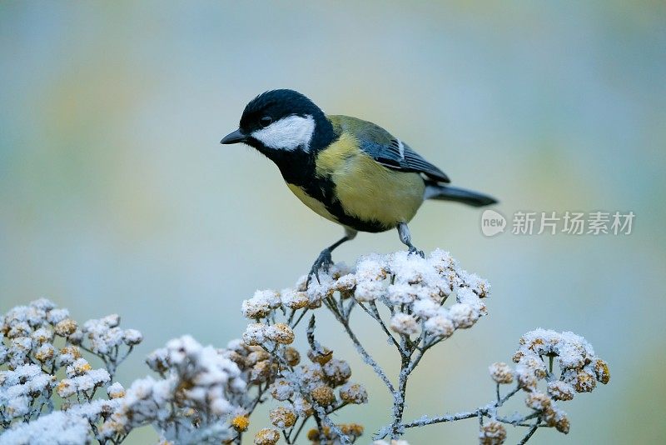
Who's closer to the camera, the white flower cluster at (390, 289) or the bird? The white flower cluster.
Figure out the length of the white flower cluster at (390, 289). Approximately 7.9 cm.
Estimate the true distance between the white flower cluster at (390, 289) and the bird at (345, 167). Approximately 11.0 cm.
